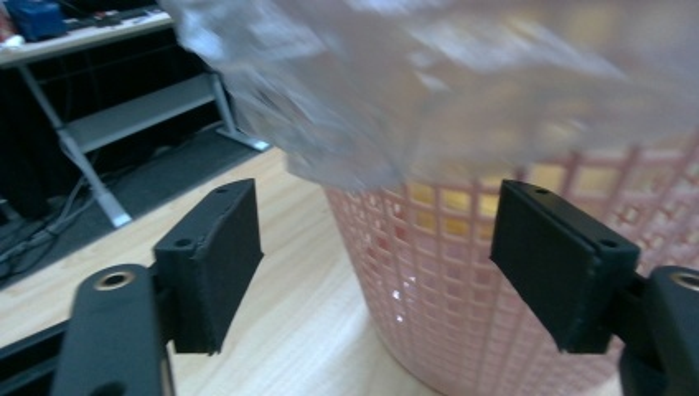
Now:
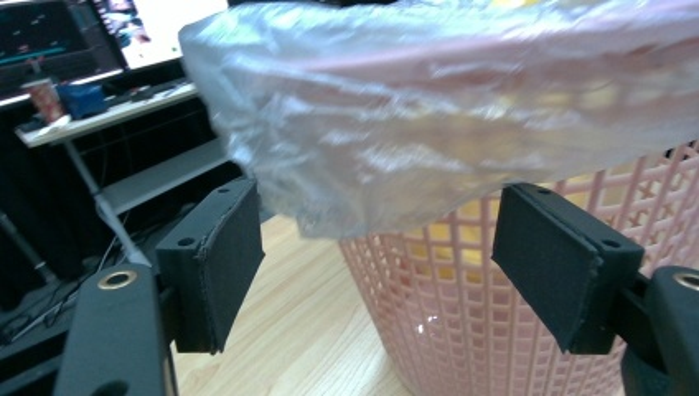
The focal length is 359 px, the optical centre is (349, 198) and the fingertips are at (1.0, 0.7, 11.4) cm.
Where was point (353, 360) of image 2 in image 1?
[328, 317]
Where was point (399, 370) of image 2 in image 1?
[380, 329]
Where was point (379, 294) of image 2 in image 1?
[366, 247]
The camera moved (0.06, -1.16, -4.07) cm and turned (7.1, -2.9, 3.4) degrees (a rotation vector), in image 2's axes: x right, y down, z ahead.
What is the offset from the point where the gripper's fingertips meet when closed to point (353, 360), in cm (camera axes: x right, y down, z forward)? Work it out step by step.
Same point in image 1: (328, 317)
Lens distortion: small
With the camera's turn undone = (328, 317) rotated by (-7.1, 2.9, -3.4) degrees = (354, 369)
Shift in y = 369 - 360 = 9 px, too small to triangulate
Estimated depth: about 31.1 cm
Right of the camera = (x - centre x) * depth / focal length = (353 - 349) * 31.1 / 359 = 0.3 cm
Down from the camera = (y - centre y) * depth / focal length = (360 - 198) * 31.1 / 359 = 14.0 cm
Offset = (right, down, depth) - fingertips = (0.3, 14.0, 31.1) - (1.0, 0.7, 11.4) = (-0.7, 13.3, 19.7) cm
Between the fingers? no
